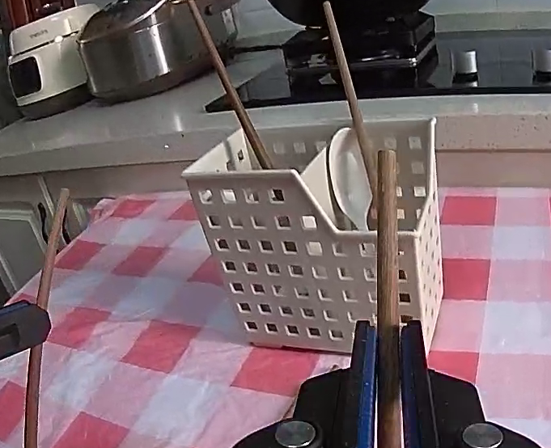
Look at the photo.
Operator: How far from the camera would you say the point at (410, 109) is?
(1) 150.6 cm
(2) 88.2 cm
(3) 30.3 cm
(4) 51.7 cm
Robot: (4) 51.7 cm
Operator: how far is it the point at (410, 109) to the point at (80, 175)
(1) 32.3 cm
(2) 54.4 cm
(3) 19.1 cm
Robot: (2) 54.4 cm
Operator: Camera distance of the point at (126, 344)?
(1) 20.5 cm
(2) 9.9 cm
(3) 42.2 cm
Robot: (3) 42.2 cm
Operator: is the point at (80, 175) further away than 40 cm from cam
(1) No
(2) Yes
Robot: (2) Yes
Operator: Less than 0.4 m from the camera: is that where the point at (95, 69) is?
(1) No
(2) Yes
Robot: (1) No
